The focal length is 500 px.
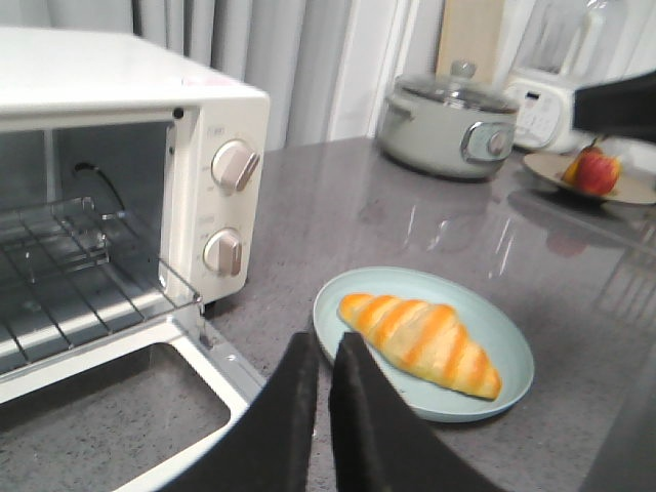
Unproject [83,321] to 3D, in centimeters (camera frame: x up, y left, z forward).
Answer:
(-6.7, 17.1, 35.5)

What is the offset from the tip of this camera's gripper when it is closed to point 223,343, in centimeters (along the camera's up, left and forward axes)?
(-5.5, 7.7, 25.8)

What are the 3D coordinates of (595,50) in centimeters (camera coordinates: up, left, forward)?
(40.3, -61.4, 117.7)

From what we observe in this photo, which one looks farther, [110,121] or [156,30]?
[156,30]

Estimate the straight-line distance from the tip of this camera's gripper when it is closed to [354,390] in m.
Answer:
0.03

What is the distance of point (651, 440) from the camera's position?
1.393 ft

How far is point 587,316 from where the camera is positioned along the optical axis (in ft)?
1.91

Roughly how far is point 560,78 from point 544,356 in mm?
931

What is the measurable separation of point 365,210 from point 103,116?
0.47 m

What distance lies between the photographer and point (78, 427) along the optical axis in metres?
0.33

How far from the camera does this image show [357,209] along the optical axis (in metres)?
0.73

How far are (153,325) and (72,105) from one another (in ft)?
0.56

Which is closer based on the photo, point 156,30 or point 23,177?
point 23,177

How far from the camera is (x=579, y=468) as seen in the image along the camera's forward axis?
38.1 cm

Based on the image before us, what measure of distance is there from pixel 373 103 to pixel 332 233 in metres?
0.51

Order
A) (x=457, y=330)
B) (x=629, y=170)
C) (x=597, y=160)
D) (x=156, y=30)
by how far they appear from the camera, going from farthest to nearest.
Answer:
(x=629, y=170), (x=597, y=160), (x=156, y=30), (x=457, y=330)

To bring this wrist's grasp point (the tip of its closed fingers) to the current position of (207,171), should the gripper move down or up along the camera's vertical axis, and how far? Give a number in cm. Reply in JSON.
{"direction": "up", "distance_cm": 7.2}

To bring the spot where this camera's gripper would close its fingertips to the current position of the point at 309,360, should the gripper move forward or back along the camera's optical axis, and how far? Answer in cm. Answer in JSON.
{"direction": "back", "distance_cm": 2.0}

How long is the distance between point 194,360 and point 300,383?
293mm

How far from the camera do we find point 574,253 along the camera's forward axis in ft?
2.39

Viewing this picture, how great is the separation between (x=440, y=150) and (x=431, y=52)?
0.38 metres

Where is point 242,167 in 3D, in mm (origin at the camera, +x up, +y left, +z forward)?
(42, 63, 369)

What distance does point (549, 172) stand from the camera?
994 millimetres

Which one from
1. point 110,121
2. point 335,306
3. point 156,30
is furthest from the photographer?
point 156,30

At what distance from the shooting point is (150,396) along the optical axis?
361 mm

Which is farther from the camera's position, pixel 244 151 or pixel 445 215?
pixel 445 215

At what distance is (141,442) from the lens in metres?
0.33
